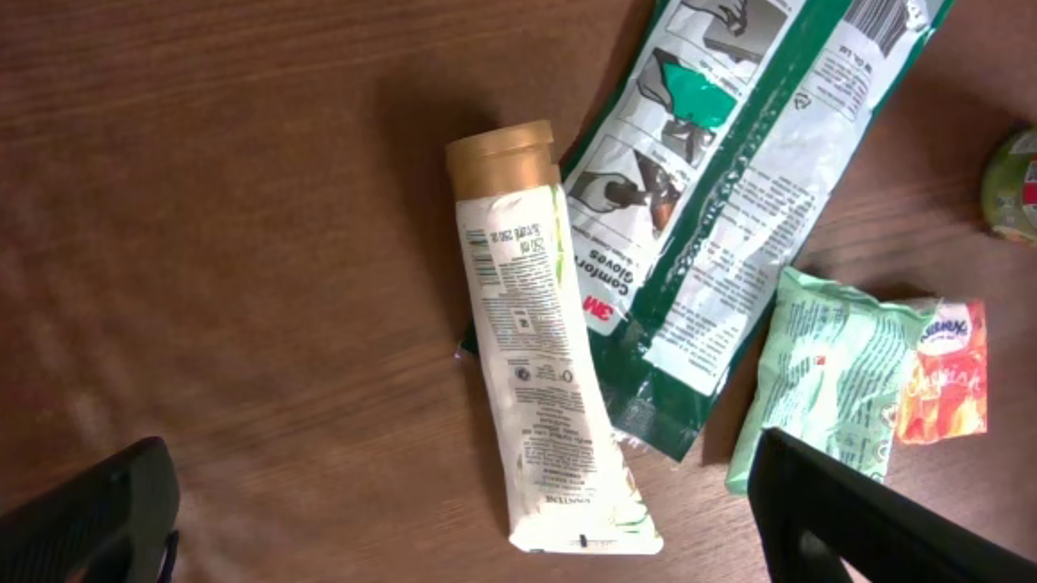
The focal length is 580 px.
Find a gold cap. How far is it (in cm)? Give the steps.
Pixel: (497, 161)
Edge pixels: (448, 172), (550, 151)
Apparent size = sqrt((550 - 448)^2 + (172 - 151)^2) = 104 px
Real size: about 4.3 cm
Distance = focal length * real size / apparent size = 580 * 4.3 / 104 = 24.0 cm
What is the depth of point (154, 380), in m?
0.271
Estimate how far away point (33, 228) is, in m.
0.256
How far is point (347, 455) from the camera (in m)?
0.289
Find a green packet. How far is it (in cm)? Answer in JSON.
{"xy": [841, 353], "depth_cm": 28.9}
